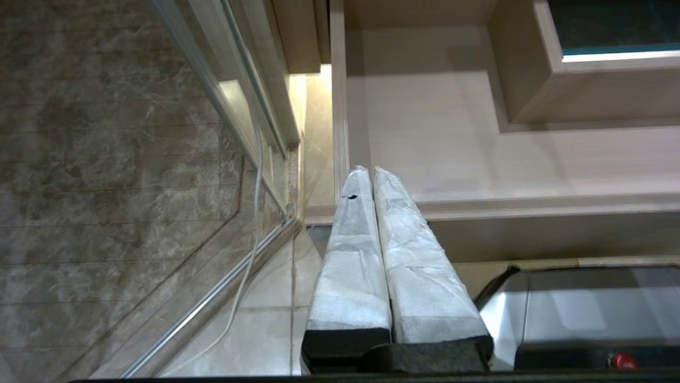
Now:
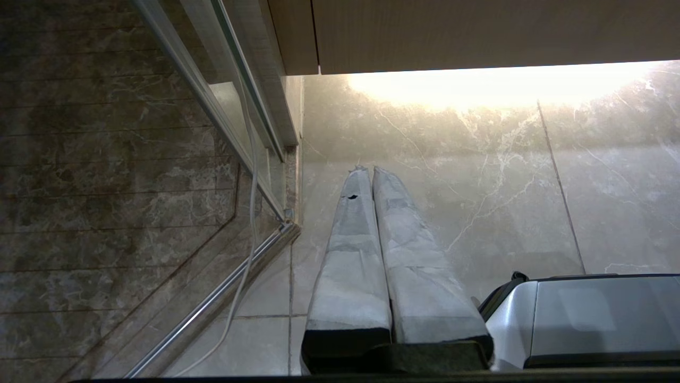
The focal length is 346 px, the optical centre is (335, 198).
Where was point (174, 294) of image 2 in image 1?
[180, 286]
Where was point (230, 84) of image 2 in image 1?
[236, 82]
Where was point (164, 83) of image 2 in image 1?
[169, 82]
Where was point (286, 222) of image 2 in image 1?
[288, 217]
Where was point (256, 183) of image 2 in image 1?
[260, 179]
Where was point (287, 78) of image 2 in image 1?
[290, 77]
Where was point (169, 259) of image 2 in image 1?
[175, 252]
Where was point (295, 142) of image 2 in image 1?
[298, 140]
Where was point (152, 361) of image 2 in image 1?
[158, 351]
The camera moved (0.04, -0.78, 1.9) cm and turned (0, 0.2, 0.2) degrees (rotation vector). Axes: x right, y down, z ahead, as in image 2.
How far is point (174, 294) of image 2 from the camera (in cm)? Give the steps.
In image 1: (180, 286)
Lens distortion: small
With the camera's turn undone = (180, 286) rotated by (0, -0.2, -0.2) degrees = (179, 287)
Shift in y = 287 − 294 = -7 px, too small to triangulate
Depth ≈ 63.6 cm
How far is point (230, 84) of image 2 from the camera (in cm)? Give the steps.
In image 1: (236, 82)
Lens distortion: small
With the camera's turn undone = (236, 82) rotated by (0, -0.2, -0.2) degrees = (234, 82)
Shift in x = 234 − 230 = 4 px, too small to triangulate
Depth ≈ 40.1 cm
